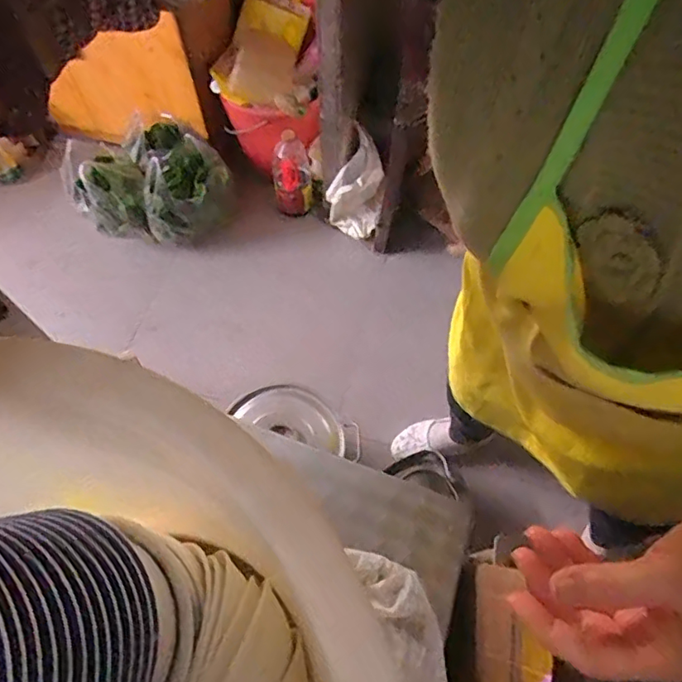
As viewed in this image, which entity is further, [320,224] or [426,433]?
[320,224]

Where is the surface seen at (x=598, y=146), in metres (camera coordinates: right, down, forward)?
(0.127, -0.096, 0.269)

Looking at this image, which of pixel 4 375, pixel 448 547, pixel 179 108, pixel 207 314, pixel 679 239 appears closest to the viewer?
pixel 4 375

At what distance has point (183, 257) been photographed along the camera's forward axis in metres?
1.654

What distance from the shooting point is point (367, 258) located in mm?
1654

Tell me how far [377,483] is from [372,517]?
1.28 inches

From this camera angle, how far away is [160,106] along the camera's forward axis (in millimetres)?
1537

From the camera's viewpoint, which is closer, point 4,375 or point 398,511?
point 4,375

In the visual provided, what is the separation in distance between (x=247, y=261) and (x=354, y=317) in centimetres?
36.7

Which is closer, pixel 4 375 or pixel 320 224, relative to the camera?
pixel 4 375

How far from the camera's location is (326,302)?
1.665m

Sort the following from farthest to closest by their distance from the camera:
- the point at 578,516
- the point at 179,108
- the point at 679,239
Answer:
the point at 179,108, the point at 578,516, the point at 679,239

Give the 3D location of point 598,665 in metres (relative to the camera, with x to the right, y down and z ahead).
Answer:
(0.138, 0.173, 0.291)

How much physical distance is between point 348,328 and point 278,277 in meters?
0.266

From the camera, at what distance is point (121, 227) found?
62.00 inches

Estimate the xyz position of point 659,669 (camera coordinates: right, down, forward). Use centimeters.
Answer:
(16.2, 16.7, 27.7)

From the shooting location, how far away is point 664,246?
262mm

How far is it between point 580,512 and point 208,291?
1154 mm

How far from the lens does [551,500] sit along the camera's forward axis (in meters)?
1.253

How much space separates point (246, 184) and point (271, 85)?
288mm

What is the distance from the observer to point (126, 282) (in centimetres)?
156.3

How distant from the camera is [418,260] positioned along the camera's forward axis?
5.449ft

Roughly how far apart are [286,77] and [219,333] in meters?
0.775
